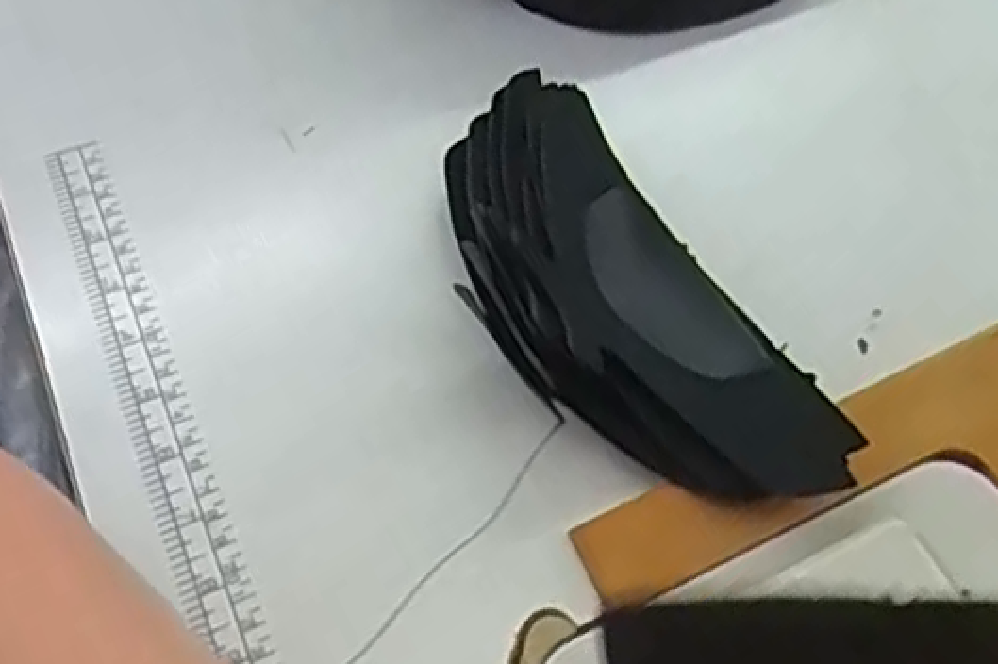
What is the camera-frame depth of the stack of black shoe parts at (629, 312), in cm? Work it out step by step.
Opposite edges: (494, 94), (822, 496)
Physical size across the line of sight ≈ 20.1 cm
Apparent size = √((822 - 494)² + (496 - 94)²) = 519 px
Focal length ≈ 1080 px
Distance from the camera = focal length · physical size / apparent size = 1080 · 20.1 / 519 = 41.8 cm
